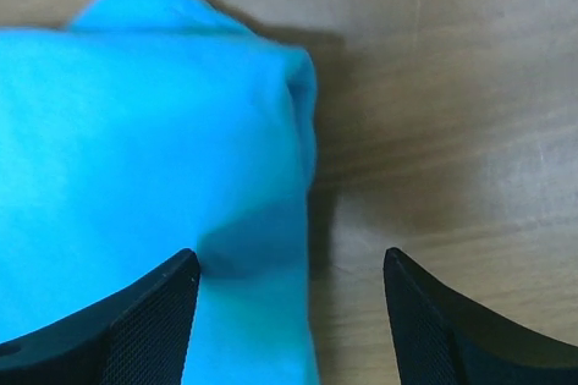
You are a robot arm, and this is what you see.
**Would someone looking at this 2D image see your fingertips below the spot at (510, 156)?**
yes

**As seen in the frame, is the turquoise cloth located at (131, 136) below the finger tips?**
no

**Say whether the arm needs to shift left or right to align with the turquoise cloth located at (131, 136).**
left

